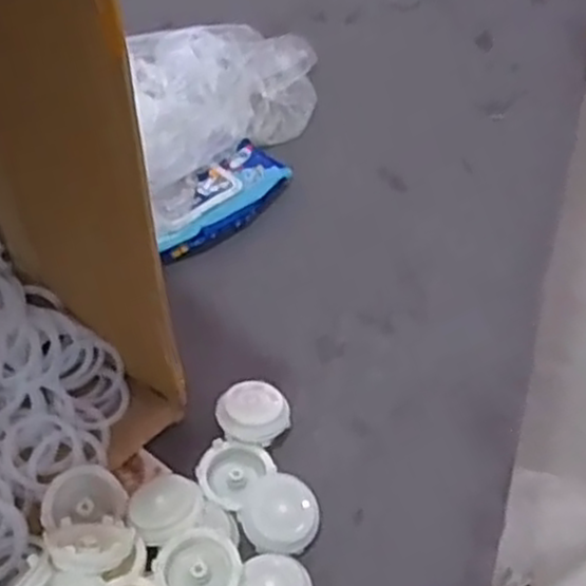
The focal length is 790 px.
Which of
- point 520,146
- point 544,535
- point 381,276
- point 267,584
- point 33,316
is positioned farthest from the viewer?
point 544,535

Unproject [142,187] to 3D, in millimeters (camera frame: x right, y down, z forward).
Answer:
(-89, -62, 466)

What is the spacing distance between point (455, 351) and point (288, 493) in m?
0.208

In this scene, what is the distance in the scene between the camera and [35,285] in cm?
63.6

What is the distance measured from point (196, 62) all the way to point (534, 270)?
0.430m

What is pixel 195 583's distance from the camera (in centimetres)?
56.9

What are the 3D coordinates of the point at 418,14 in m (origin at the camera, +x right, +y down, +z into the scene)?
(0.170, -0.376, 1.058)

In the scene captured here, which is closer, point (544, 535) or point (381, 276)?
point (381, 276)

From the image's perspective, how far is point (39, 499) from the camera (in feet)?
1.957

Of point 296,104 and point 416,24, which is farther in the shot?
point 416,24

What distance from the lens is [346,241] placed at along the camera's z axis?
0.792m

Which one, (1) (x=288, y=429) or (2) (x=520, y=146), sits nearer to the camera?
(1) (x=288, y=429)

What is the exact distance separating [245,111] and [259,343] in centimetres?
28.6

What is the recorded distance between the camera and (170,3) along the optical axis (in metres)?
1.065

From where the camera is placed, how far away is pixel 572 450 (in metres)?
1.657

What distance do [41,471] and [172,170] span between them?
0.321m

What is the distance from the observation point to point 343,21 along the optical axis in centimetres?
104.8

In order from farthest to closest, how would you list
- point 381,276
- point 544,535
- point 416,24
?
point 544,535 → point 416,24 → point 381,276

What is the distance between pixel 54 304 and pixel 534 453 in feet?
4.279

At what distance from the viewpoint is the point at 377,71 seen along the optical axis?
973 millimetres

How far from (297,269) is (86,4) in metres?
0.426

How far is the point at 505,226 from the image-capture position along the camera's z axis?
2.649ft

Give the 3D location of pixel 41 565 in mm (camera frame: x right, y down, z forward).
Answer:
(-168, 182, 540)
